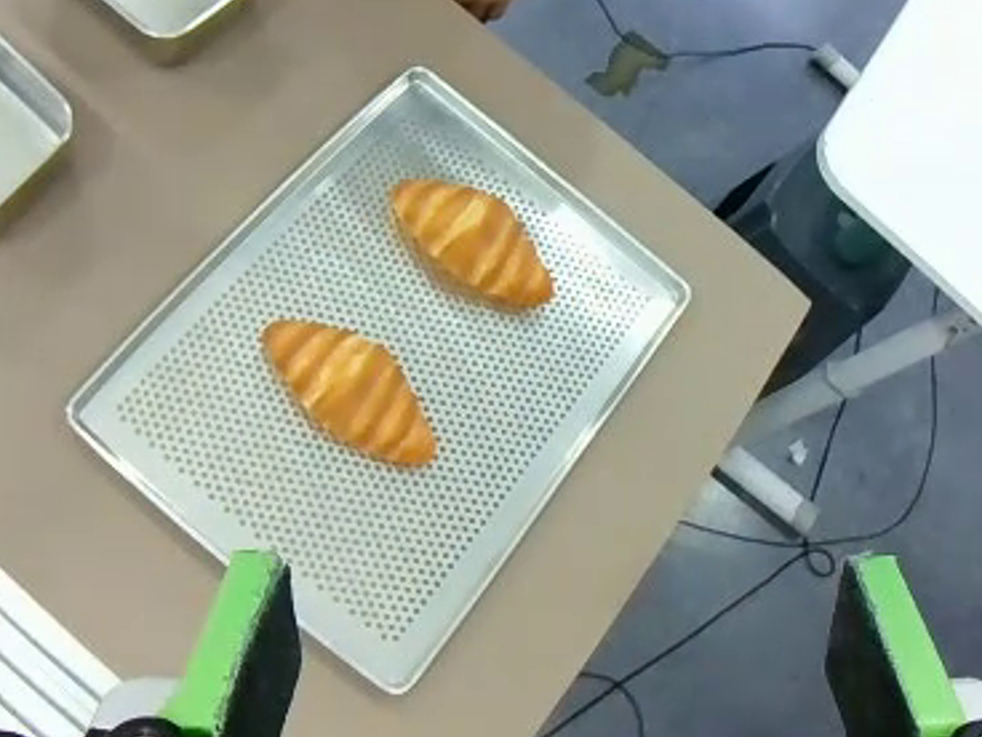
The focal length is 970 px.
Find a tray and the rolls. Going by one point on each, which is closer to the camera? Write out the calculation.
Tray: pixel (519, 433), depth: about 72.6 cm
Rolls: pixel (348, 391), depth: about 64.9 cm
Compare the depths: 64.9 < 72.6
Answer: rolls
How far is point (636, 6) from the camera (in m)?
2.094
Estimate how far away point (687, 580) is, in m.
1.660
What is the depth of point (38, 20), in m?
0.704
